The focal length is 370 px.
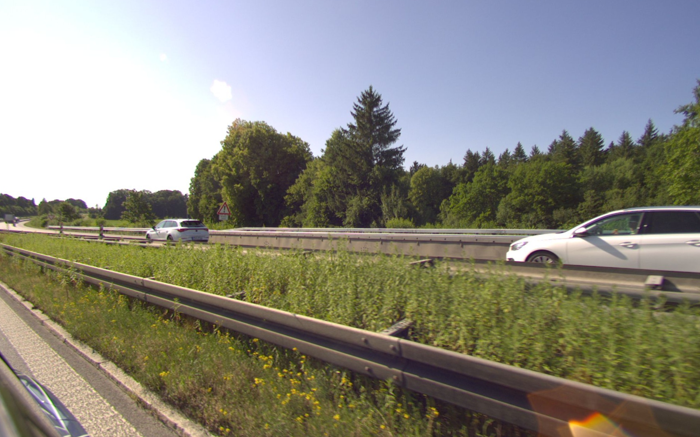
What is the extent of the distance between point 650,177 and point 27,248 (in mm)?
85389

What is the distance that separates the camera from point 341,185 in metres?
40.5

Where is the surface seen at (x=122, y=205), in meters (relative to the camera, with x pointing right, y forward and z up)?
(-33.84, 55.30, 1.91)

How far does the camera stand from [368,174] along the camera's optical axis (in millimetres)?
38094

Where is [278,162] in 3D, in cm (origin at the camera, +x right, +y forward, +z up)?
(-1241, 6425, 932)

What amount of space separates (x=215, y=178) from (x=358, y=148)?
38.2 meters

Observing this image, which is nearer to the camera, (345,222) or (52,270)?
(52,270)

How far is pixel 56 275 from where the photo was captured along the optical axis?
821 cm

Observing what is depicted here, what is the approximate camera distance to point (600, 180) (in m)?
71.9

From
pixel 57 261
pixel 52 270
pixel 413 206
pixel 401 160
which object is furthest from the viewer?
pixel 401 160

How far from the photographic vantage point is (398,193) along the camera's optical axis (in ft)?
117

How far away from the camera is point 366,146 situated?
128 feet

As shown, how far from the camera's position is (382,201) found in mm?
35876

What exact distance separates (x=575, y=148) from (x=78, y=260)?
89.9 metres

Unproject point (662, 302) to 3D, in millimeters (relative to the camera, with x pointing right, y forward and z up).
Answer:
(1841, 2215, -479)

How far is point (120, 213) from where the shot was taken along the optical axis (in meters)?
56.0

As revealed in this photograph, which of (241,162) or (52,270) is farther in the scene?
(241,162)

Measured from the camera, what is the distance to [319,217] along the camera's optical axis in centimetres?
4381

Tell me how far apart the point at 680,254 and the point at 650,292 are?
4.94 metres

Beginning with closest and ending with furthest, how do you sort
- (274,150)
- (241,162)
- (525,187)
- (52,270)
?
(52,270) → (241,162) → (274,150) → (525,187)

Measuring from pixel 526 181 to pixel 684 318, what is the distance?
7805 cm

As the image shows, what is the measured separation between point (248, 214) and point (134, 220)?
18244 mm

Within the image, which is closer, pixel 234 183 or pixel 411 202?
pixel 411 202
